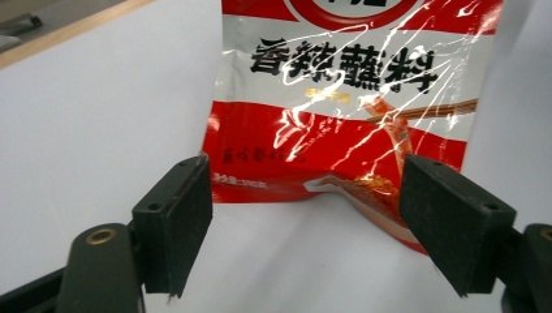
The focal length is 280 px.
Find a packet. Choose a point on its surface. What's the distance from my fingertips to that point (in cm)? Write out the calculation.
Where the fingertips would meet: pixel (300, 175), depth ≈ 11.4 cm
Packet: pixel (349, 80), depth ≈ 16.3 cm
Ahead = object depth - fingertip depth = 16.3 - 11.4 = 4.9 cm
Right of the fingertips ≈ 3.3 cm
Down from the fingertips ≈ -5.1 cm
Total distance = √(ahead² + right² + down²) = √(4.9² + 3.3² + (-5.1)²) = 7.8 cm
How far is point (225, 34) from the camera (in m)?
0.183
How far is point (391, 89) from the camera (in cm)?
15.7
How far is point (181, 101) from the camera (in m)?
0.247
